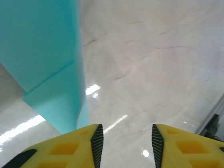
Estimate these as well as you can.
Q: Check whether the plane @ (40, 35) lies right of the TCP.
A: no
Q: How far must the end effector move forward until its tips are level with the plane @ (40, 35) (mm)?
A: 36 millimetres
